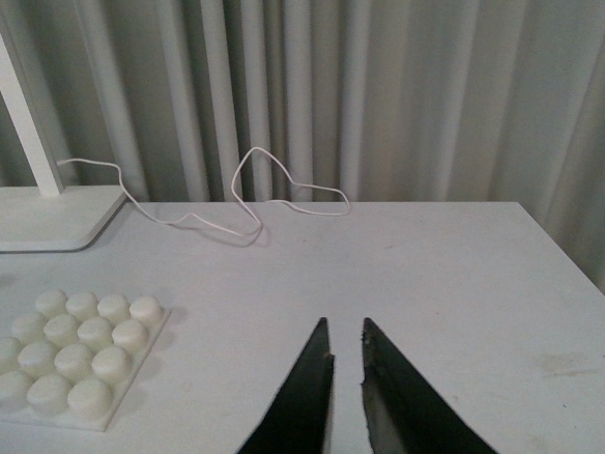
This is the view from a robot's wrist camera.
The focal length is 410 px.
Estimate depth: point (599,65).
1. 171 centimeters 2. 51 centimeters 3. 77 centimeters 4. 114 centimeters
2.
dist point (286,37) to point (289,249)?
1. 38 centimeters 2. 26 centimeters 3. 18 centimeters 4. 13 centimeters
2.
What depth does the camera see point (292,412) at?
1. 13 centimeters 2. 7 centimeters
2.
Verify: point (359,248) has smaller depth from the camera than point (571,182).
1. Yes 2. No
1.
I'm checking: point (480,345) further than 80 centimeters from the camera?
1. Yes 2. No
2.
